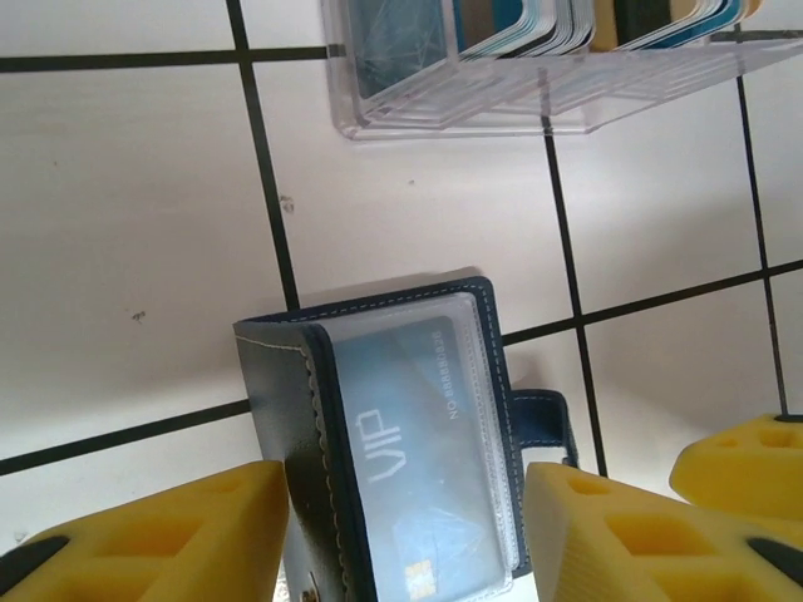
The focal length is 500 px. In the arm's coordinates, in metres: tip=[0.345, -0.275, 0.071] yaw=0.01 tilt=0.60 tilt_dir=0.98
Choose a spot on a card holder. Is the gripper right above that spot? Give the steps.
Card holder: pixel (397, 425)
Where the gripper would land: (341, 427)
Error right in the image ≈ 0.017 m
Error up in the image ≈ 0.000 m
Image right, in the arm's axes = (cos(yaw), sin(yaw)) = (cos(0.01), sin(0.01)) = (1.000, 0.010)
Image up, in the arm's axes = (-sin(yaw), cos(yaw)) = (-0.010, 1.000)
Move = error right × image right + error up × image up = 0.017 × (1.000, 0.010) + 0.000 × (-0.010, 1.000) = (0.017, 0.000) m
Goal = tip + move = (0.345, -0.275) + (0.017, 0.000) = (0.362, -0.275) m
Distance to move = √(0.017² + 0.000²) = 0.017 m
Lined up (within 0.02 m)? 0.017 < 0.02, so yes
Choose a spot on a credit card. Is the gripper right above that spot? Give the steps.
Credit card: pixel (405, 526)
Where the gripper would land: (341, 427)
Error right in the image ≈ 0.020 m
Error up in the image ≈ -0.030 m
Image right, in the arm's axes = (cos(yaw), sin(yaw)) = (cos(0.01), sin(0.01)) = (1.000, 0.010)
Image up, in the arm's axes = (-sin(yaw), cos(yaw)) = (-0.010, 1.000)
Move = error right × image right + error up × image up = 0.020 × (1.000, 0.010) + (-0.030) × (-0.010, 1.000) = (0.020, -0.030) m
Goal = tip + move = (0.345, -0.275) + (0.020, -0.030) = (0.365, -0.305) m
Distance to move = √(0.020² + (-0.030)²) = 0.036 m
Lined up (within 0.02 m)? 0.036 ≥ 0.02, so no
